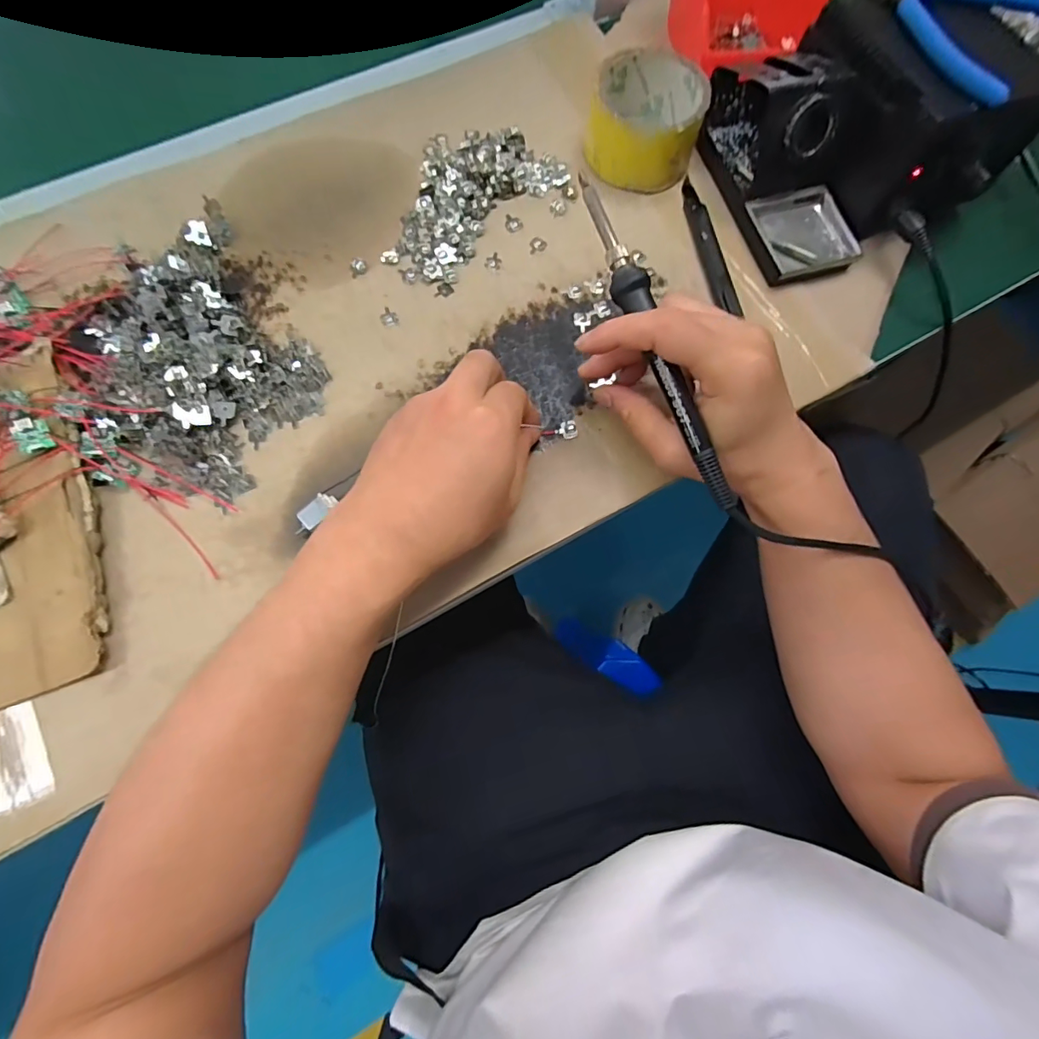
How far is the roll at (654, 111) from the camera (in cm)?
36.9
